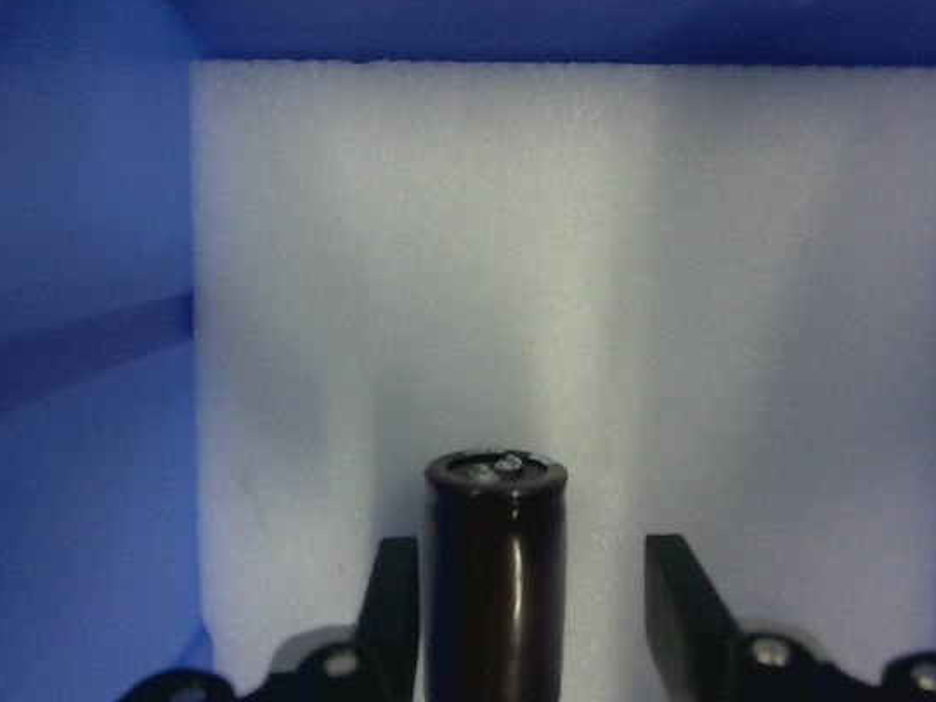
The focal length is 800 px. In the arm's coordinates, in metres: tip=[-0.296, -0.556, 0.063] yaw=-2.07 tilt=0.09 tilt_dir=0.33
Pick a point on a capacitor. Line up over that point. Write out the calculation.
Capacitor: at (494, 501)
Spot straight below the gripper: (530, 578)
Error right in the picture ≈ -0.006 m
Error up in the picture ≈ 0.016 m
Picture right, in the arm's axes = (cos(yaw), sin(yaw)) = (cos(-2.07), sin(-2.07)) = (-0.479, -0.878)
Picture up, in the arm's axes = (-sin(yaw), cos(yaw)) = (0.878, -0.479)
Move = error right × picture right + error up × picture up = -0.006 × (-0.479, -0.878) + 0.016 × (0.878, -0.479) = (0.017, -0.002) m
Target = tip + move = (-0.296, -0.556) + (0.017, -0.002) = (-0.279, -0.558) m
Distance to move = √(0.017² + (-0.002)²) = 0.017 m
Lined up to begin with (within 0.02 m)? 0.017 < 0.02, so yes
